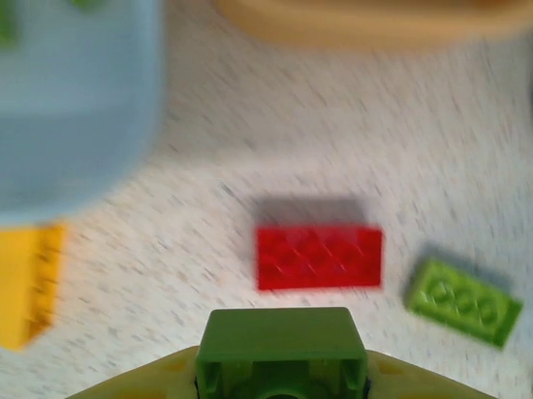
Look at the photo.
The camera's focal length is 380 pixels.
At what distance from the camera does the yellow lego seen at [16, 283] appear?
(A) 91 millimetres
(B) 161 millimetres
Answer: (B) 161 millimetres
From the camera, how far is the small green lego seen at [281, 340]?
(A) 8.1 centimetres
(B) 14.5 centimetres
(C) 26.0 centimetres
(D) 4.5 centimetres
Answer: (A) 8.1 centimetres
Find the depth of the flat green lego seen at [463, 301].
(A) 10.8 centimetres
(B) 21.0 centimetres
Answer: (B) 21.0 centimetres
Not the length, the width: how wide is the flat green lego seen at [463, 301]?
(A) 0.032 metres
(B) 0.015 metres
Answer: (A) 0.032 metres
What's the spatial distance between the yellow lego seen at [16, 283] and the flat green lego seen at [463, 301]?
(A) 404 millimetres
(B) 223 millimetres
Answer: (B) 223 millimetres
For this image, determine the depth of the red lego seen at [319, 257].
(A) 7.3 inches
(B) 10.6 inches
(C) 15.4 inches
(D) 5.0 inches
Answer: (A) 7.3 inches
